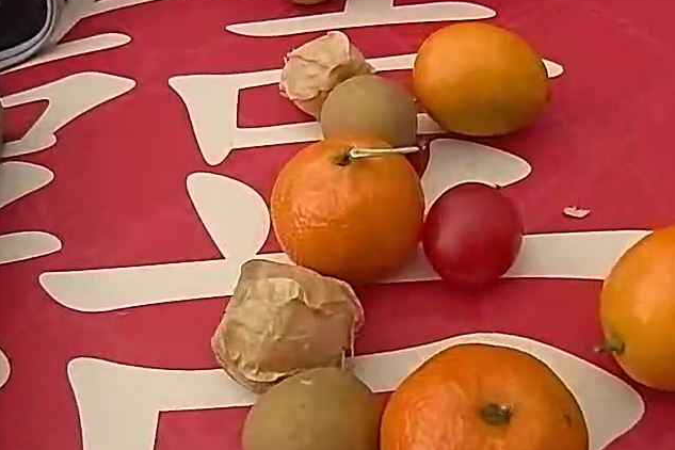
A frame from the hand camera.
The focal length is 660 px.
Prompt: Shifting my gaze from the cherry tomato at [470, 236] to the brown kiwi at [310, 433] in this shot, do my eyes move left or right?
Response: left

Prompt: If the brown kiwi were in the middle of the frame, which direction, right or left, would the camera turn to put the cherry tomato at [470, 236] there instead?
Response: right

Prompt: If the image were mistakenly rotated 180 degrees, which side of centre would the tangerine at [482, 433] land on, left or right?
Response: left

